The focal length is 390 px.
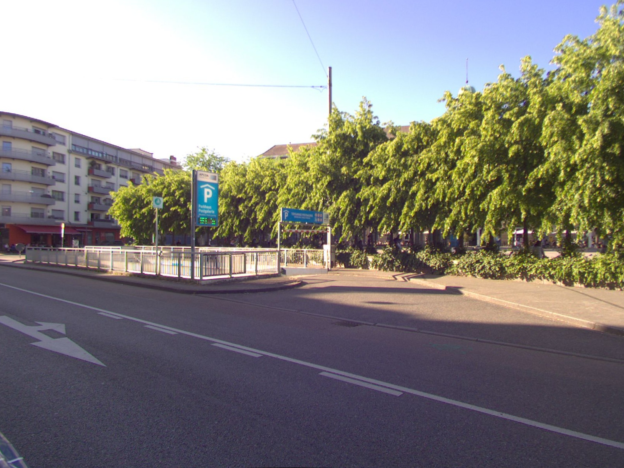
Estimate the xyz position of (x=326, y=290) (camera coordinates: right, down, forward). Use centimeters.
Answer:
(46, 177, 1260)

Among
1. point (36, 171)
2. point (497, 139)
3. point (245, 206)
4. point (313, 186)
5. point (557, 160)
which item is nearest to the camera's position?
point (557, 160)

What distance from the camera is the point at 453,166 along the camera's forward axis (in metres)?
15.7

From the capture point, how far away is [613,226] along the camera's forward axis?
11870 mm

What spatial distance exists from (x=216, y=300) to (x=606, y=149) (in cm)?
1152

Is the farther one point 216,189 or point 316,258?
point 316,258

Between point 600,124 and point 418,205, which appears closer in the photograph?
point 600,124

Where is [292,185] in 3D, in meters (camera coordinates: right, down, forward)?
(-1.10, -2.69, 21.96)

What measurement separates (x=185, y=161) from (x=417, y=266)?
4295 cm

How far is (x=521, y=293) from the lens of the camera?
11.1m

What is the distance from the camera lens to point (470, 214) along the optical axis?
1523 centimetres

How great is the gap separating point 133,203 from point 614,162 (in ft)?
110

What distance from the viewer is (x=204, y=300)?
1077 centimetres

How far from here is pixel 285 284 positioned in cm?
1346

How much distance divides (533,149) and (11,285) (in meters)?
18.5

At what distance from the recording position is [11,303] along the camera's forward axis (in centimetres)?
927

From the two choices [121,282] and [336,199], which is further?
[336,199]

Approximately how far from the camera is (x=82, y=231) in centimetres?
6004

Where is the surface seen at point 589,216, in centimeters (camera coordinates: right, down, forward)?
(807, -50, 1180)

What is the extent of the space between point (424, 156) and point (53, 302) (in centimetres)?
1312

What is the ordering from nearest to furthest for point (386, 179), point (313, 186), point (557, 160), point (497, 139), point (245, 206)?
point (557, 160) < point (497, 139) < point (386, 179) < point (313, 186) < point (245, 206)

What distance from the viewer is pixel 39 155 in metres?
54.2

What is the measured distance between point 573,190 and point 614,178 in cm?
108
